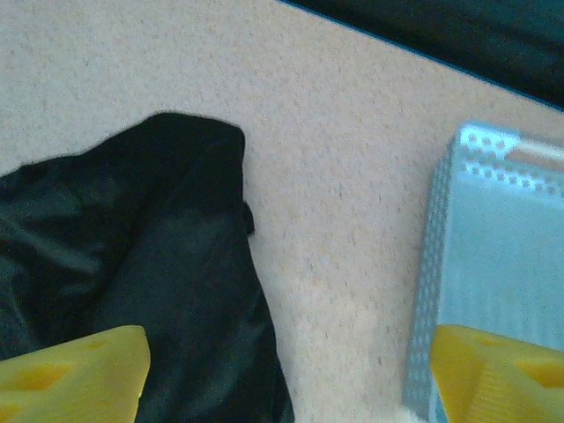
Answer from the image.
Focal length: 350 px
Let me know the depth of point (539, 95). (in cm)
About 48.5 cm
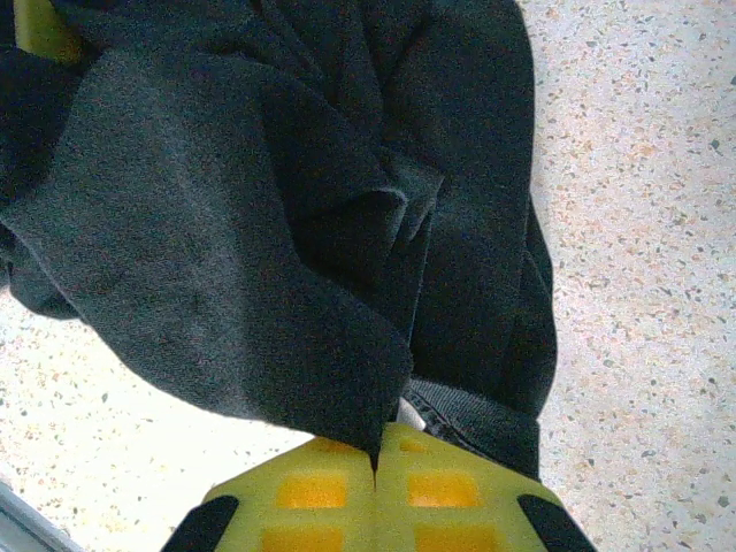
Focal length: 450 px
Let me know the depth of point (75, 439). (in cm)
About 22.3 cm
